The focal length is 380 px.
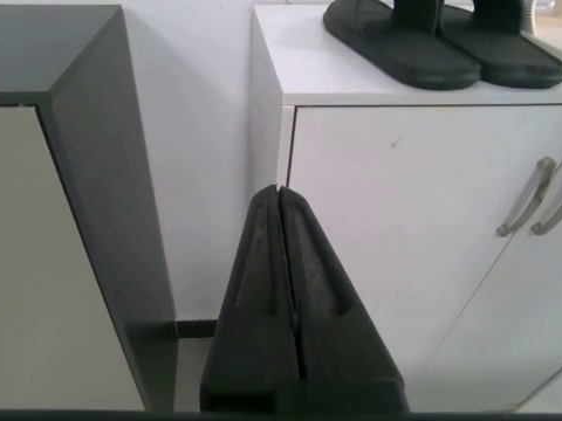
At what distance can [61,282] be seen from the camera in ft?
0.959

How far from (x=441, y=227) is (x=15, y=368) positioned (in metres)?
0.427

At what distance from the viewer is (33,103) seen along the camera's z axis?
18.6cm

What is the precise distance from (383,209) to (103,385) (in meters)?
0.364

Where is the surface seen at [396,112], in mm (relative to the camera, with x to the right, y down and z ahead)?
(60, -51, 208)

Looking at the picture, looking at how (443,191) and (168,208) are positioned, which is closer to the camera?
(443,191)

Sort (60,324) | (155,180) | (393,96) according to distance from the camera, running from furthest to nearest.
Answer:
(155,180), (60,324), (393,96)

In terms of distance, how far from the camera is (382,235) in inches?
11.28

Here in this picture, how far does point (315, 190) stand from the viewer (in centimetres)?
24.2

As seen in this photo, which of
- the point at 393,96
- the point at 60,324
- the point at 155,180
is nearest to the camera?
the point at 393,96

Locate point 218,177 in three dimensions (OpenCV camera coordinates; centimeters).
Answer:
(-8.3, -4.4, 49.9)

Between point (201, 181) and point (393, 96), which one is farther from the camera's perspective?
point (201, 181)

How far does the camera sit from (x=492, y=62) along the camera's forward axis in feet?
0.672

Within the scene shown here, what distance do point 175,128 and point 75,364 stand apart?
27.9cm

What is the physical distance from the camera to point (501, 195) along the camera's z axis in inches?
10.44

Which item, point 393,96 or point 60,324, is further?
point 60,324

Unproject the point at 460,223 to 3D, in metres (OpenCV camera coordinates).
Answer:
(0.127, 0.010, 0.284)

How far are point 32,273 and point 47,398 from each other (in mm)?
230

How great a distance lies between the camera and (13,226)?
0.796 ft

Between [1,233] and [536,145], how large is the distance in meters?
0.344

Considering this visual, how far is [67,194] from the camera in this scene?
0.229m

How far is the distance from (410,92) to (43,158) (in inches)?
7.99

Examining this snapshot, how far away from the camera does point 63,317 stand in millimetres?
325
